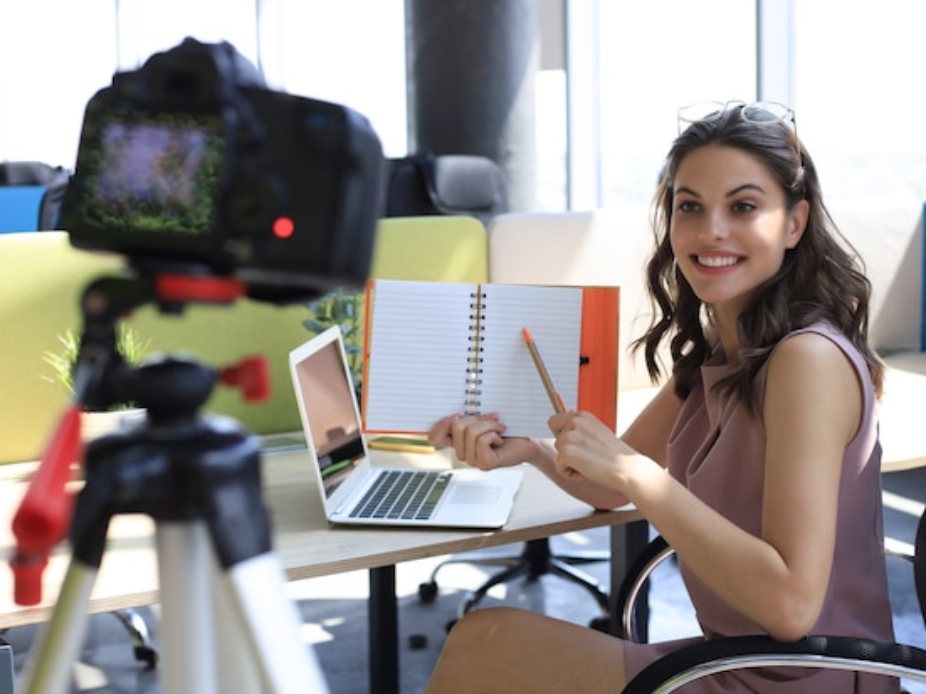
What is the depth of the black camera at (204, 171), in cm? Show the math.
Edges: (81, 127), (384, 199)
Physical size: about 17.5 cm
Size in the image = sqrt((384 - 81)^2 + (199 - 127)^2) = 311 px
Focal length: about 1210 px
Distance = focal length * physical size / size in the image = 1210 * 17.5 / 311 = 68.1 cm
